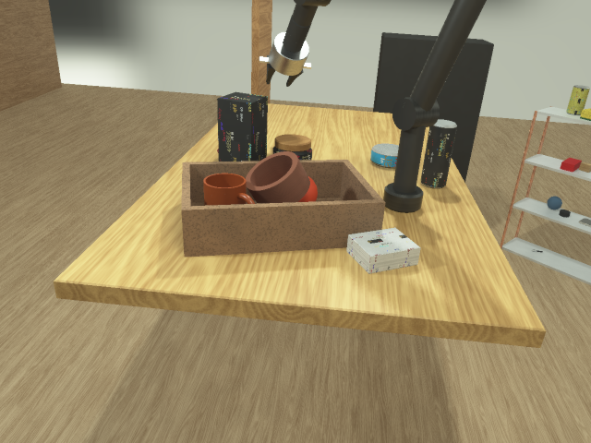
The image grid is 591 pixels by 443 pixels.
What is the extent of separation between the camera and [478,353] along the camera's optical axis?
1.766 m

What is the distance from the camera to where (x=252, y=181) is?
2.654ft

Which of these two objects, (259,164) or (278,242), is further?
(259,164)

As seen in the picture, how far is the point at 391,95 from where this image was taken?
2118mm

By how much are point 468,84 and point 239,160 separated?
1.493 meters

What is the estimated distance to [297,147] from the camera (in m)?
0.911

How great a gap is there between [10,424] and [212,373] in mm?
577

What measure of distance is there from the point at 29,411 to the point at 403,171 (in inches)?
51.19

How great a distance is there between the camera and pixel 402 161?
2.851ft

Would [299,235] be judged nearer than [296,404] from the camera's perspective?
Yes

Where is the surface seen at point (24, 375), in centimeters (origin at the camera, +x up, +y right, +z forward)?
(-48.7, -85.8, 158.4)

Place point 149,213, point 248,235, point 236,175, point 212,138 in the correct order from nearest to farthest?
point 248,235, point 236,175, point 149,213, point 212,138

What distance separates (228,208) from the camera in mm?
697

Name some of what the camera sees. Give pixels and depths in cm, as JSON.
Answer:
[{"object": "box", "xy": [382, 250], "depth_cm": 69.9}, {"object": "can", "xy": [384, 155], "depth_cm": 110.0}]

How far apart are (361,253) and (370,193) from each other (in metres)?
0.113

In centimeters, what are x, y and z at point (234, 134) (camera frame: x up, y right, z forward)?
(15.9, -11.2, 89.9)

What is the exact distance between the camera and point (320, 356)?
67.53 inches

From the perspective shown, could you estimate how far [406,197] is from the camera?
87.7cm
